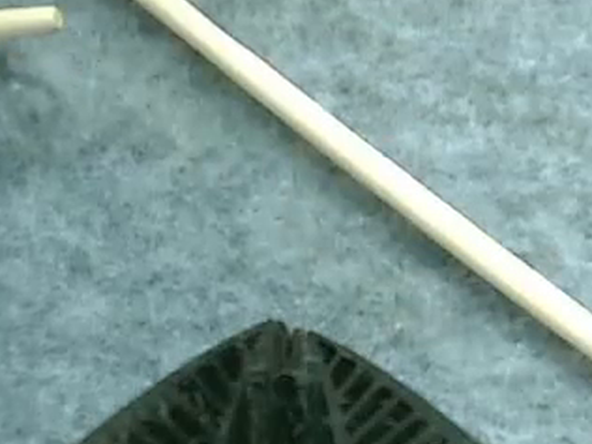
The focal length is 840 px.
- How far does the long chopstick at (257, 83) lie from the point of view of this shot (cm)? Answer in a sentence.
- The long chopstick at (257, 83) sits 14.1cm from the camera.
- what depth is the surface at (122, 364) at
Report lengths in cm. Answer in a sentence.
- From the lens, the surface at (122, 364) is about 14.3cm away.
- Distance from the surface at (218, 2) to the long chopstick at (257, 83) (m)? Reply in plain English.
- Straight-line distance, the long chopstick at (257, 83) to the surface at (218, 2): 0.019m.
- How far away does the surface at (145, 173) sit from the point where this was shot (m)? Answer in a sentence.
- From where the picture was taken, the surface at (145, 173) is about 0.147m away.
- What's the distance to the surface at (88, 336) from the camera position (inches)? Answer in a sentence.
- The depth of the surface at (88, 336) is 5.7in.
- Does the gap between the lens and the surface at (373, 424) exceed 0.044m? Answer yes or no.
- yes
